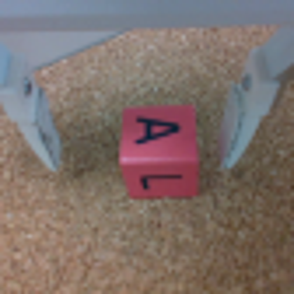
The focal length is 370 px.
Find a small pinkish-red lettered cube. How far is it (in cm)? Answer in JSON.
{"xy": [162, 152], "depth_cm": 16.7}
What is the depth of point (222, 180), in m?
0.197
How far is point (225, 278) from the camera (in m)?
0.166
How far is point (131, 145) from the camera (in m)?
0.170
